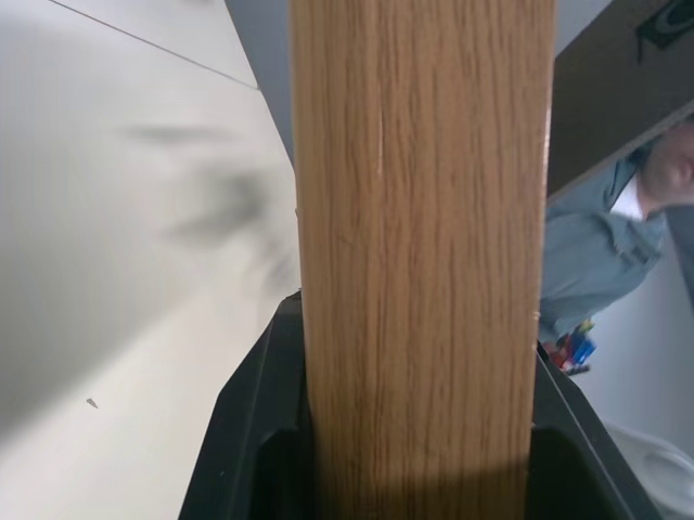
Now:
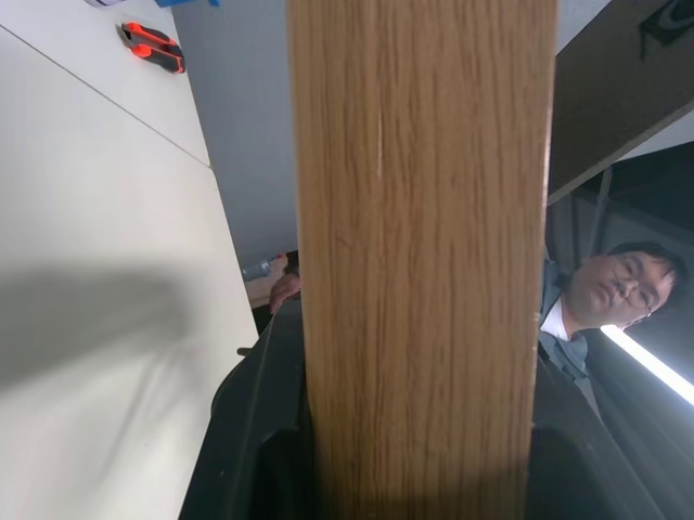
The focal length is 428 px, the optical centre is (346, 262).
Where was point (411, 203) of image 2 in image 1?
moved
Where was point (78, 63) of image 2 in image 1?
[132, 23]
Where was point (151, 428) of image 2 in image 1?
[244, 323]
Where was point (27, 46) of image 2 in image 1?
[93, 22]
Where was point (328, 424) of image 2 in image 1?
on the gripper
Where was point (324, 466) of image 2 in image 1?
on the gripper
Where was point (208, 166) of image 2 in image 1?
[255, 87]
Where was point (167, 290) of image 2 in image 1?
[239, 215]
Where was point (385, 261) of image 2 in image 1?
moved
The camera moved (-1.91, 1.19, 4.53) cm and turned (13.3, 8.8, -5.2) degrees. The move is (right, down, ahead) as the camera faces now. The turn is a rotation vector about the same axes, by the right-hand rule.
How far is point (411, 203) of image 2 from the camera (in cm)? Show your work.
Same point in image 1: it moved, so can't triangulate
Estimated depth ≈ 5.2 cm
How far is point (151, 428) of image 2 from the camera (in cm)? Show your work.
Same point in image 1: (244, 323)
Lens distortion: small
Corrected for the turn = (244, 323) rotated by (-13.3, -8.8, 5.2) degrees = (151, 422)
Disparity in y = 422 - 428 = -6 px, too small to triangulate
Estimated depth ≈ 26.1 cm
